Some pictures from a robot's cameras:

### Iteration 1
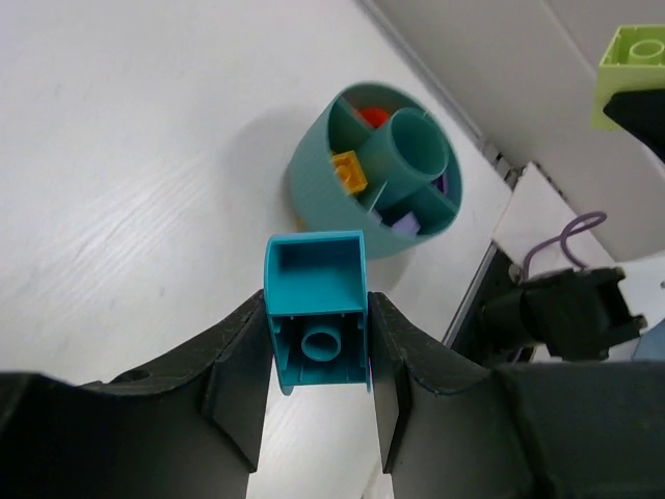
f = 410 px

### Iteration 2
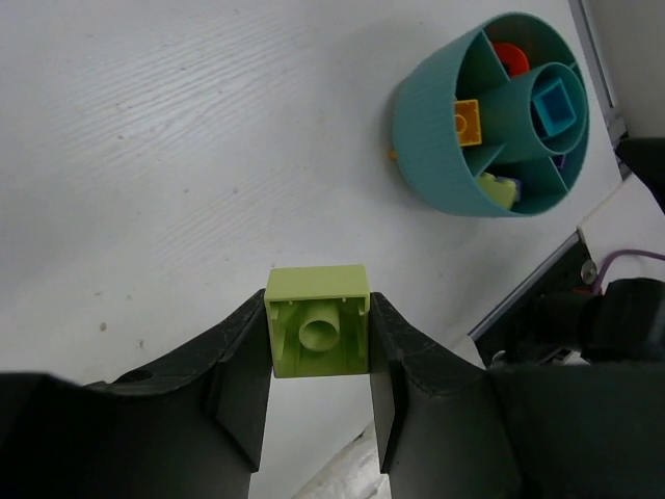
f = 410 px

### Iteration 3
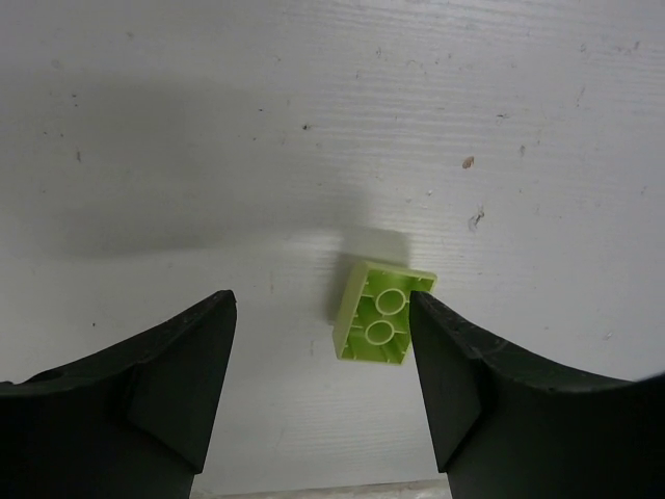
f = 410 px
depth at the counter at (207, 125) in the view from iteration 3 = 151 mm
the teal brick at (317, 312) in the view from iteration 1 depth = 123 mm
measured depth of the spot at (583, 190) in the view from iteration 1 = 629 mm
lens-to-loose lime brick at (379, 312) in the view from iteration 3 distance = 176 mm
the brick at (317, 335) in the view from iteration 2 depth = 135 mm
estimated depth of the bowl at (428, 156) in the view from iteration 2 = 302 mm
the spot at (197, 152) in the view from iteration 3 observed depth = 154 mm
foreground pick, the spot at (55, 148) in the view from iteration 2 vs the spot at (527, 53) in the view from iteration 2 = The spot at (55, 148) in the view from iteration 2
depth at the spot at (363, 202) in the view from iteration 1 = 349 mm
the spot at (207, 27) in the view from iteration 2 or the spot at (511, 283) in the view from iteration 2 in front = The spot at (207, 27) in the view from iteration 2
